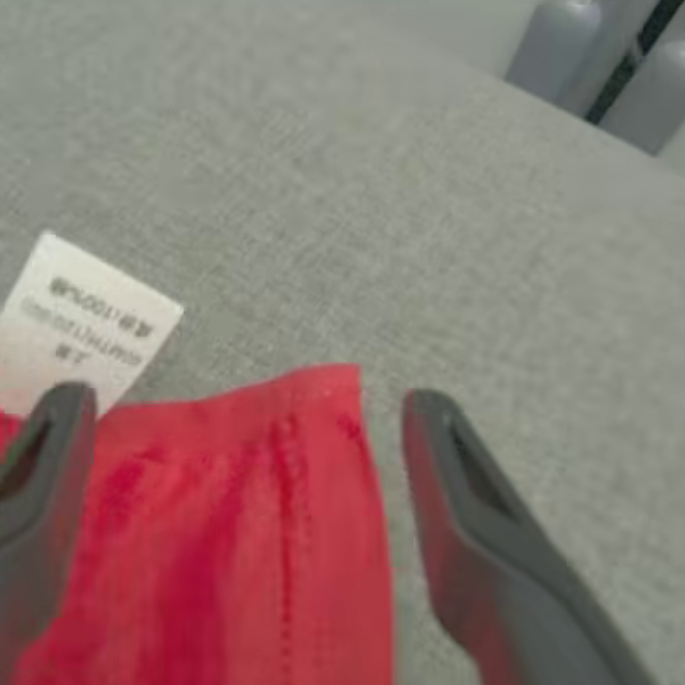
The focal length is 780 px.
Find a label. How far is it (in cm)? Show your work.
Position in the image: (79, 329)
Opposite edges: (3, 307), (127, 388)
Apparent size = sqrt((127 - 3)^2 + (388 - 307)^2) = 148 px
Real size ≈ 2.8 cm
Depth = focal length * real size / apparent size = 780 * 2.8 / 148 = 14.8 cm
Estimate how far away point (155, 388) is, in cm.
16.2
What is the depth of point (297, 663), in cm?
13.4
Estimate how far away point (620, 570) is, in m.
0.161
